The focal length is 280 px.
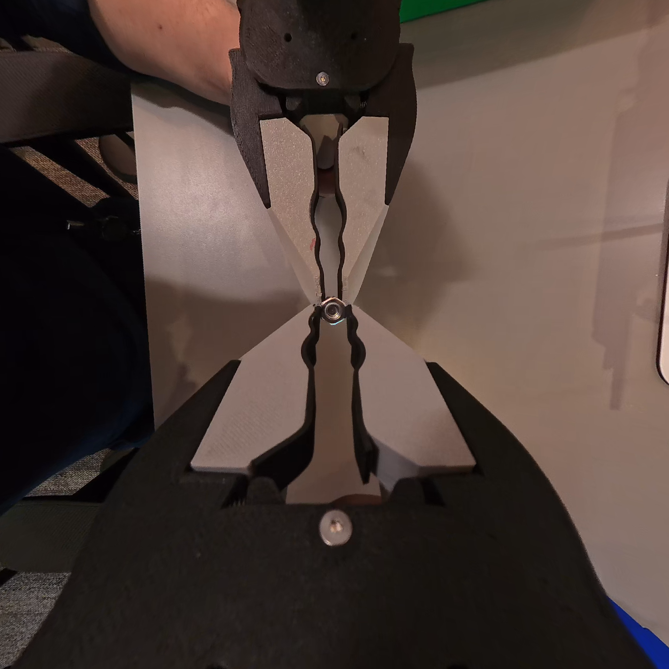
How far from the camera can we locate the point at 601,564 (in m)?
0.291

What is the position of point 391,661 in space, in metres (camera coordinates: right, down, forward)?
(0.007, 0.043, 0.037)

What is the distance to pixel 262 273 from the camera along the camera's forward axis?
27.5 centimetres

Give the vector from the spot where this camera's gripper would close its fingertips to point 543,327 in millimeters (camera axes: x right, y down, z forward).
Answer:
(207, 8, 125)

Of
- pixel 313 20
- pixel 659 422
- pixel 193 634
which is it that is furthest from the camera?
pixel 659 422

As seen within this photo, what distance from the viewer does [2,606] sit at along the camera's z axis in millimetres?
1083

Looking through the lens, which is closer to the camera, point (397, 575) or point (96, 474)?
point (397, 575)

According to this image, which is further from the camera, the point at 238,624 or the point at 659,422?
the point at 659,422

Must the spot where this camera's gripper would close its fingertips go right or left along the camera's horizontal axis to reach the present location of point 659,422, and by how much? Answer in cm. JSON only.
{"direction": "right", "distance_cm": 32.7}

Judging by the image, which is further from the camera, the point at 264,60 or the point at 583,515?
the point at 583,515

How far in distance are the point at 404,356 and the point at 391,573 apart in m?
0.063

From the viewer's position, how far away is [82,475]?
1.078 m

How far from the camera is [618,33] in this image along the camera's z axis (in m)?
0.261

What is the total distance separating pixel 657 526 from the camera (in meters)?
0.289

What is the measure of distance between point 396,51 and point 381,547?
0.190 m

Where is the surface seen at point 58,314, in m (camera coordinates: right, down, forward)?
(-0.272, -0.020, 0.276)

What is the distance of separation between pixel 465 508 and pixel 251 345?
25.0 centimetres

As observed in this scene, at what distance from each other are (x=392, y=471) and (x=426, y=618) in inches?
1.14

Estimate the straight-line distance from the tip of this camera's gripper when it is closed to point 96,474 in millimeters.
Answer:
1413

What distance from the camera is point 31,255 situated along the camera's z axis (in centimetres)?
25.9

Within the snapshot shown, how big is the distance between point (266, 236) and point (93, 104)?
27.4 cm

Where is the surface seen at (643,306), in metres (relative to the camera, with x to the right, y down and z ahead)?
(0.304, -0.028, 0.276)

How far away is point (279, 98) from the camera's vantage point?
140mm

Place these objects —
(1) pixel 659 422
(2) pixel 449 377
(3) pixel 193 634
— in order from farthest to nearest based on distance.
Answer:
(1) pixel 659 422 → (2) pixel 449 377 → (3) pixel 193 634

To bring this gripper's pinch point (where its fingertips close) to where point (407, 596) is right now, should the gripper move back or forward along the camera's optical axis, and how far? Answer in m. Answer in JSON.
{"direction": "back", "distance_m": 0.111}

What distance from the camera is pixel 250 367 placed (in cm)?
9.2

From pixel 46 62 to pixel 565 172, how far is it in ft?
1.872
